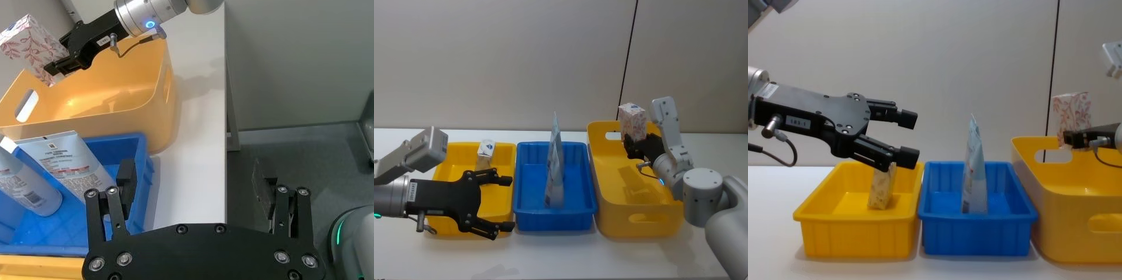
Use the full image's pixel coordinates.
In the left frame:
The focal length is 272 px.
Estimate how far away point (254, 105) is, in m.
1.23
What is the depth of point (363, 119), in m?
1.25
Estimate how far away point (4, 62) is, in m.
0.71
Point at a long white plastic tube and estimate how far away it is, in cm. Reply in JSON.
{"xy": [6, 178], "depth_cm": 38.4}
